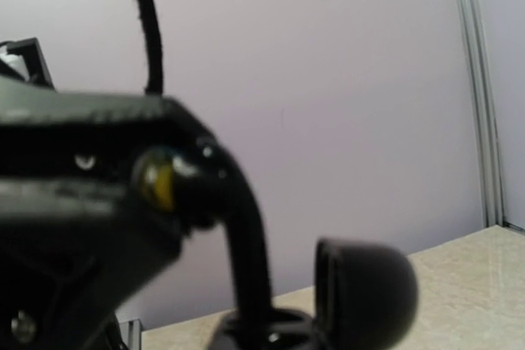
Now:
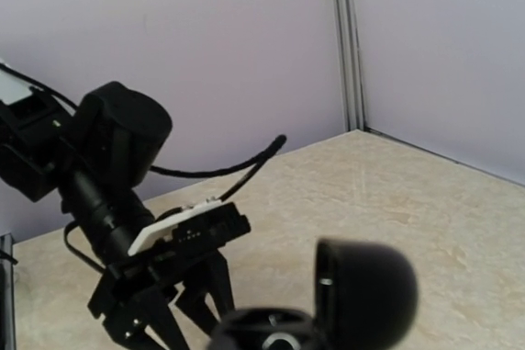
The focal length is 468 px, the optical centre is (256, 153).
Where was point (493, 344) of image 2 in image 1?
out of view
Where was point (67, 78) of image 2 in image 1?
hidden
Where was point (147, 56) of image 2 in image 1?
[284, 151]
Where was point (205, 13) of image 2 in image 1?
[342, 107]
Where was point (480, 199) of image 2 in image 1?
out of view
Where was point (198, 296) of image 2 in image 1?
out of view
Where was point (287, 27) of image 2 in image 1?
[425, 119]
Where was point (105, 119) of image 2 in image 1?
moved
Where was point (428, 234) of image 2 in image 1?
out of view
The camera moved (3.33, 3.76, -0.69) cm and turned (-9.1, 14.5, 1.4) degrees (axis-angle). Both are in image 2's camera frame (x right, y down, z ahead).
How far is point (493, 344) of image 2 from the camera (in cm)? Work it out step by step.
Match in image 1: out of view, so can't triangulate
Estimated depth ≈ 38.7 cm
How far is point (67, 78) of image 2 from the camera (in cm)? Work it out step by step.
Match in image 1: hidden, so can't triangulate
Estimated depth ≈ 73.7 cm
